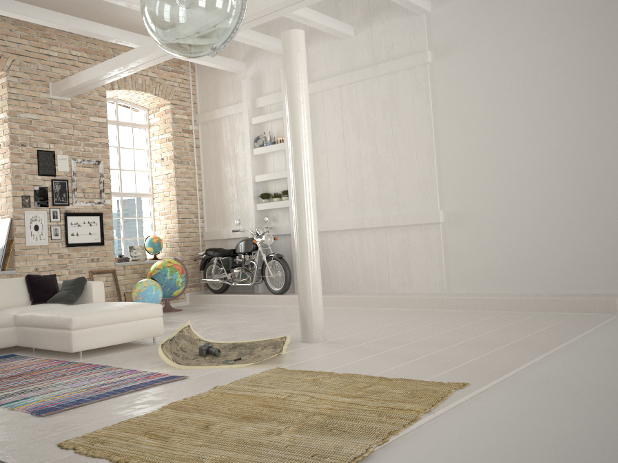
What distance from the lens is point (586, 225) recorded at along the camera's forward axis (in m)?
7.83

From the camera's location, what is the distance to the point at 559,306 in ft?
24.5

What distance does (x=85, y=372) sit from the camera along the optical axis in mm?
4959

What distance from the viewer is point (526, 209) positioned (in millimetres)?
8214

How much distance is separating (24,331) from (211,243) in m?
5.55

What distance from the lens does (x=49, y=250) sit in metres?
8.80

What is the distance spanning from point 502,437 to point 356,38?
7530 millimetres

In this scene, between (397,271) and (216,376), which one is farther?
(397,271)

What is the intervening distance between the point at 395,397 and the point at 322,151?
6.52 metres

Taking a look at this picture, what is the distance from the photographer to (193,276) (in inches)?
440

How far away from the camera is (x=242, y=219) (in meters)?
11.0

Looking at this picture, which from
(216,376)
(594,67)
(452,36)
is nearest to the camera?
(216,376)

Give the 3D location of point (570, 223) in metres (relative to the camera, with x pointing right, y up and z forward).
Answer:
(3.12, 0.10, 7.93)

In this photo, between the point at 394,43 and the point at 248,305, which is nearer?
the point at 394,43

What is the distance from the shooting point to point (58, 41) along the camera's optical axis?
30.0ft

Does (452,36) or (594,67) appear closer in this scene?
(594,67)

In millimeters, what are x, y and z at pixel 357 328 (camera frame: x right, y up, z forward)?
(528, -1074, 6953)

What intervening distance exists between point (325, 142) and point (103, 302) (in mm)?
4643

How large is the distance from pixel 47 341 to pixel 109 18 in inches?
229

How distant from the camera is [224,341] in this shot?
6.33 meters

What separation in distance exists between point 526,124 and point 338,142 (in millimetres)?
2754

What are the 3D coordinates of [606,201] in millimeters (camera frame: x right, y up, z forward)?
(3426, 357, 7703)

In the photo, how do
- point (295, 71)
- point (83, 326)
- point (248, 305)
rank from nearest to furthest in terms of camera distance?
1. point (83, 326)
2. point (295, 71)
3. point (248, 305)
